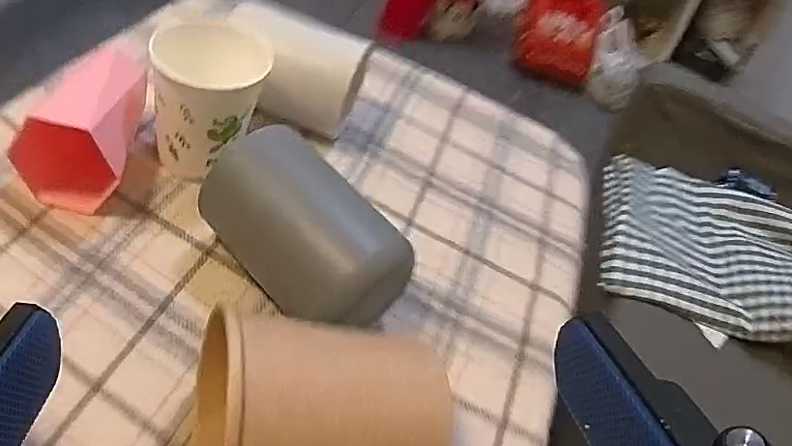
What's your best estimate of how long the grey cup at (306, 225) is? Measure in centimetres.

11.4 centimetres

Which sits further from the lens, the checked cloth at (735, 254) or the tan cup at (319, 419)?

the checked cloth

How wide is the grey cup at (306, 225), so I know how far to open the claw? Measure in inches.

2.7 inches

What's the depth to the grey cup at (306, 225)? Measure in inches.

10.9 inches

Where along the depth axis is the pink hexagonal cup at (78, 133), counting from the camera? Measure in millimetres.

293 millimetres

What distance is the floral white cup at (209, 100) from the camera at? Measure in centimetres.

31.8 centimetres

